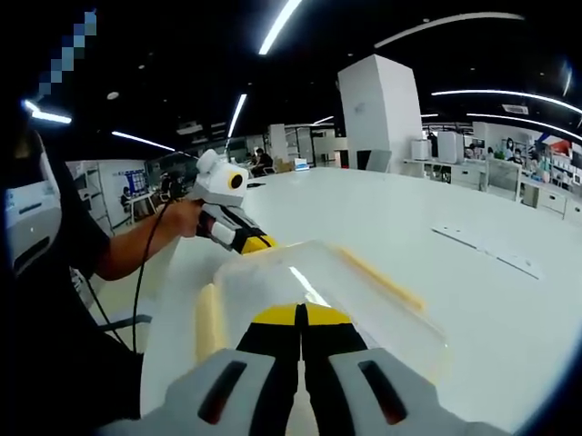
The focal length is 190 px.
> Estimate the distance between the camera and the point at <402, 236>. Measure in metres. Round it. Digits only.
0.4
> What's the camera depth reading for the point at <386, 105> (metres)? Round it. Digits only.
2.4
> Tell me which of the point at <268, 353> and the point at <306, 286> is more distant from the lens.
point at <306, 286>
> At what distance from the camera does the point at <285, 144> appear (metres)? Round it. Digits only.
6.1
> What's the camera depth reading for the point at <189, 146> (metres)? Round it. Digits only.
5.2
